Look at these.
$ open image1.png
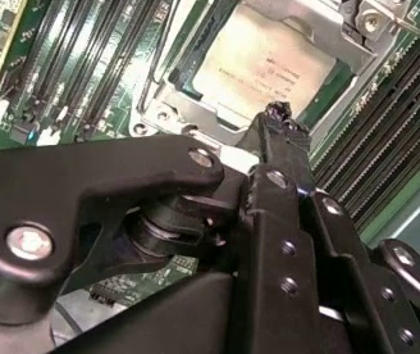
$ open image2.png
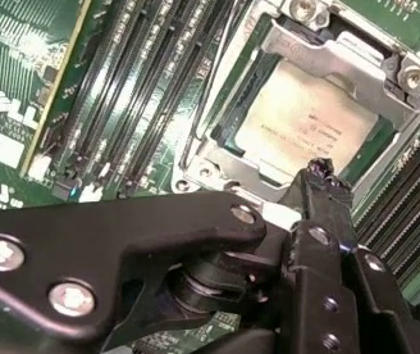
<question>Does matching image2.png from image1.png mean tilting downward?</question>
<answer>no</answer>
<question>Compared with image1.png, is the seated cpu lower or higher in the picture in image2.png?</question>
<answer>lower</answer>
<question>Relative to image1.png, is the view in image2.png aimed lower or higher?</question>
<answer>higher</answer>
